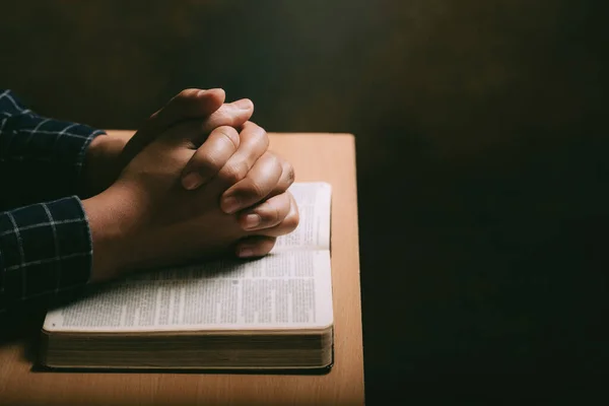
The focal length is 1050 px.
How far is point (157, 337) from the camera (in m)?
0.71
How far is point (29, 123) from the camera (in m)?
0.92
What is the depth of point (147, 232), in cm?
76.9
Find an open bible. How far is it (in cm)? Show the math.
Pixel: (212, 309)
Edge pixels: (42, 353), (330, 278)
Apparent size = √((330 - 42)² + (353 - 278)²) = 298 px
True size ≈ 20.5 cm
Depth = focal length × true size / apparent size = 1050 × 20.5 / 298 = 72.2 cm
